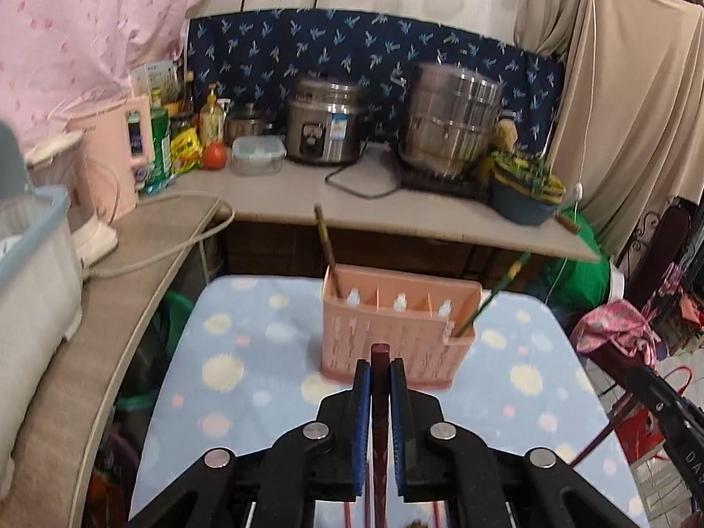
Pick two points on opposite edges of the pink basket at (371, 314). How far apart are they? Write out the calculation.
True span ≈ 18.0 cm
Opposite edges: (323, 321), (474, 339)
Apparent span = √((474 - 323)² + (339 - 321)²) = 152 px
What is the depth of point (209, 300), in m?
0.494
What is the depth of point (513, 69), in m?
0.959
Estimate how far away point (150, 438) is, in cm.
28.9
